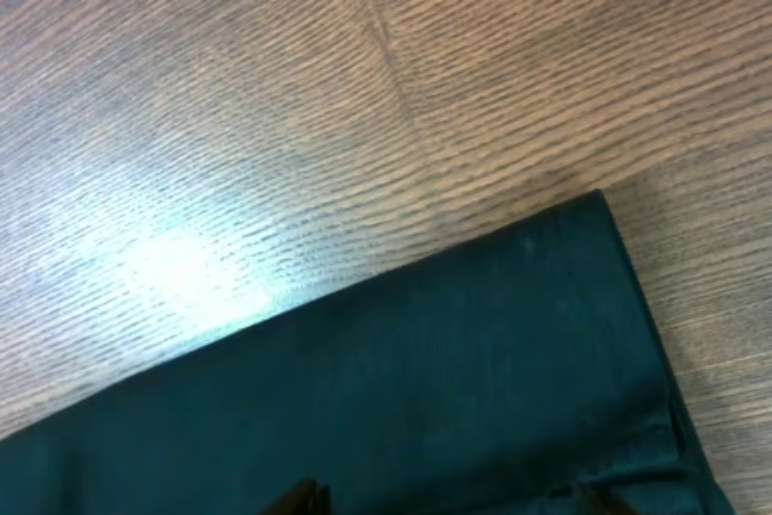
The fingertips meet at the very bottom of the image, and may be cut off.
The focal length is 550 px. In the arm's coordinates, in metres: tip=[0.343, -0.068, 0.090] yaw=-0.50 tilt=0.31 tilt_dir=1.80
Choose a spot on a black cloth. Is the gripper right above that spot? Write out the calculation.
Black cloth: pixel (461, 388)
Where the gripper would land: (511, 354)
Offset right in the image: about -0.018 m
Offset up in the image: about -0.013 m
Image right, in the arm's axes = (cos(yaw), sin(yaw)) = (cos(-0.50), sin(-0.50)) = (0.878, -0.479)
Image up, in the arm's axes = (-sin(yaw), cos(yaw)) = (0.479, 0.878)
Move = offset right * image right + offset up * image up = -0.018 * (0.878, -0.479) + (-0.013) * (0.479, 0.878) = (-0.022, -0.003) m
New position = tip + move = (0.343, -0.068) + (-0.022, -0.003) = (0.321, -0.071) m
Length of the move = sqrt((-0.022)^2 + (-0.003)^2) = 0.022 m
Lined up (within 0.02 m)? 0.022 >= 0.02, so no
